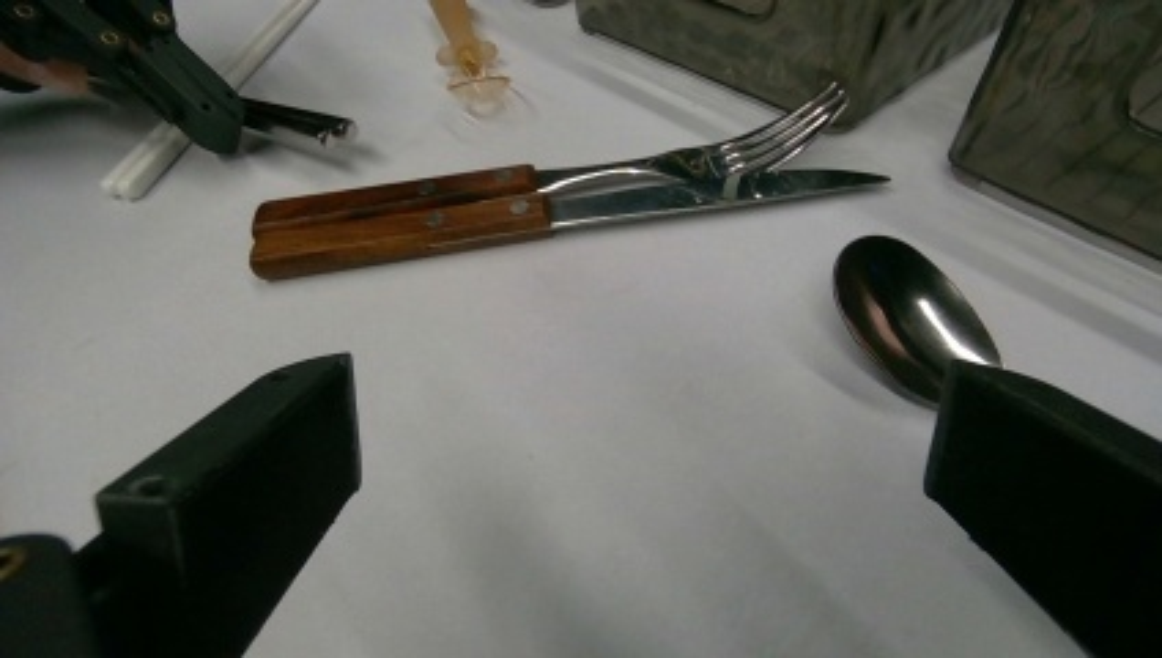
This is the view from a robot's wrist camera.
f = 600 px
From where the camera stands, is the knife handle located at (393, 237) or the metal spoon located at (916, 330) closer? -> The metal spoon.
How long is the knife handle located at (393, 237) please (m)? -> 0.097 metres.
